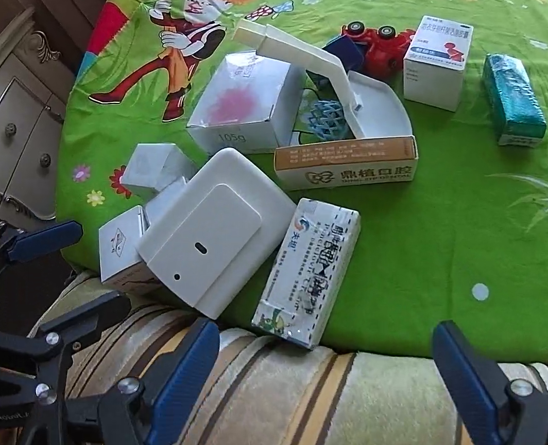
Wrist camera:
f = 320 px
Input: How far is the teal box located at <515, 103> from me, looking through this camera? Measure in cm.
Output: The camera is 14.8 cm from the teal box located at <515, 103>.
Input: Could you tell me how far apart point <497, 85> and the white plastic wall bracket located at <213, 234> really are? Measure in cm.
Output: Roughly 20.5 cm.
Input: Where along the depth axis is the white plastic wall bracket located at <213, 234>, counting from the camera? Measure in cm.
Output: Maybe 16.9 cm.
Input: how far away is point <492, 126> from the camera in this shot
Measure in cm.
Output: About 17.5 cm from the camera.
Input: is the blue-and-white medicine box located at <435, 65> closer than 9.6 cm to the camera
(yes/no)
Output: No
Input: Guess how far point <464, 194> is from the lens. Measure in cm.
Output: Somewhere near 16.6 cm.
